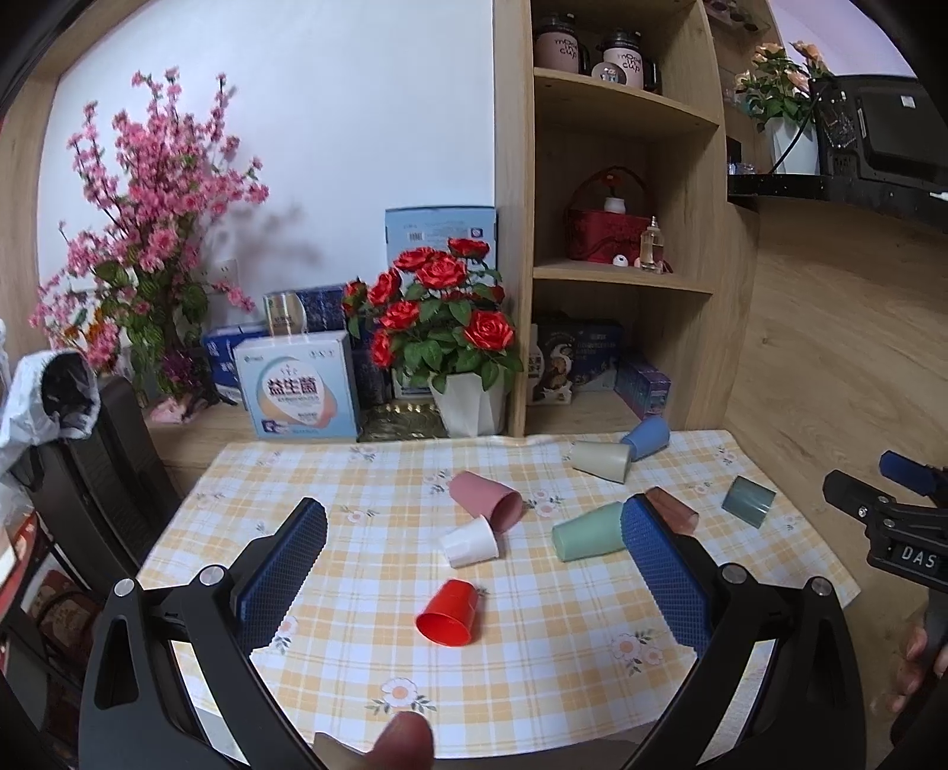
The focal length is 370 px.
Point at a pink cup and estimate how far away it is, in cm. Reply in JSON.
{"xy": [486, 499], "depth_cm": 50.9}
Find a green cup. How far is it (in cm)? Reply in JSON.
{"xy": [586, 531], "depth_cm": 45.5}
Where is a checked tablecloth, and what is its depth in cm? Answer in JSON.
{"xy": [368, 592], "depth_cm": 42.1}
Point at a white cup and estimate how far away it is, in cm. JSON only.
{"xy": [468, 541], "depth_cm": 45.2}
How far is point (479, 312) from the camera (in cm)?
59.5
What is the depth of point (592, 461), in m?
0.630
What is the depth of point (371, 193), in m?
0.843
